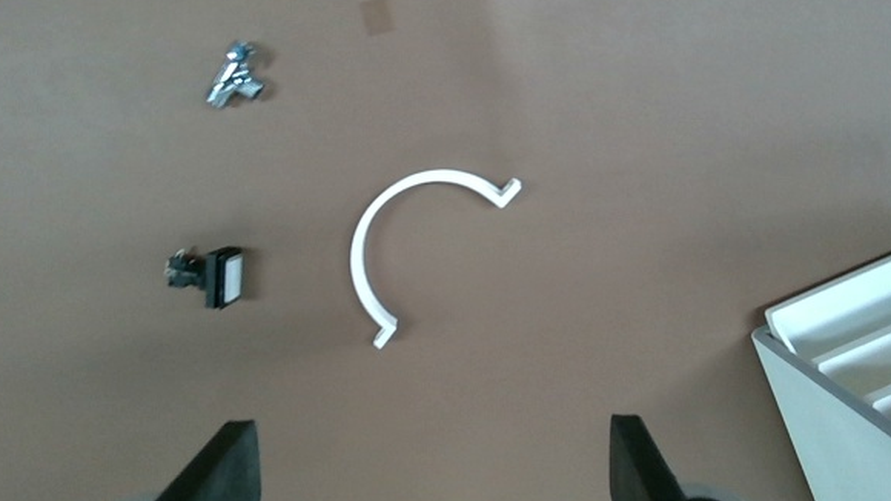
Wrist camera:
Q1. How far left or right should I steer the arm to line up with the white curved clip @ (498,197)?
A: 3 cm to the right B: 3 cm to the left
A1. A: 3 cm to the right

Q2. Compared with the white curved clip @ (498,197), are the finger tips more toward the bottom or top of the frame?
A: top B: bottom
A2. B: bottom

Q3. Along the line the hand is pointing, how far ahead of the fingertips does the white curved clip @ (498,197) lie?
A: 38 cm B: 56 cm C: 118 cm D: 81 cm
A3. A: 38 cm

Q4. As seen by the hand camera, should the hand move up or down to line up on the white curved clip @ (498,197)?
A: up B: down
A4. A: up

